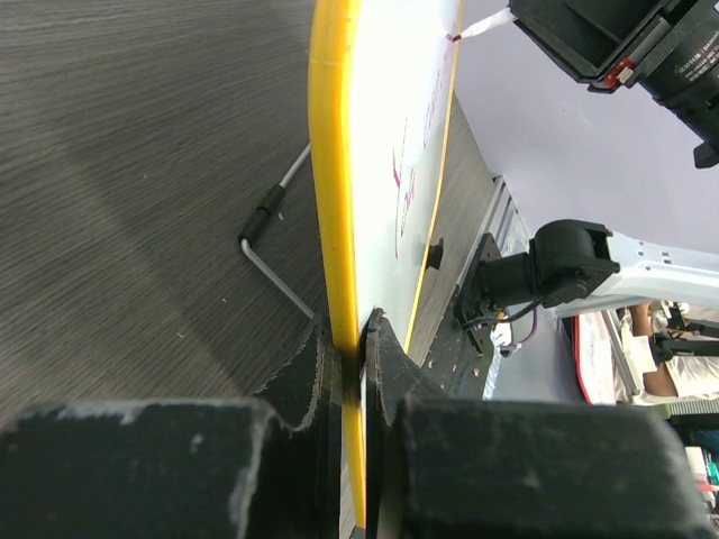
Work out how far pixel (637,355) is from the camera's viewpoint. Around 1287 millimeters.
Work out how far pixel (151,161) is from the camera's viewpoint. Around 235 millimeters.
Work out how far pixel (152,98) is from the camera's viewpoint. Around 246 millimeters.
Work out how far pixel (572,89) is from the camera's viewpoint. Around 672 millimeters.
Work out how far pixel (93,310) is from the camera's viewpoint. Around 194 millimeters.
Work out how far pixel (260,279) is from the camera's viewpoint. Around 277 millimeters.
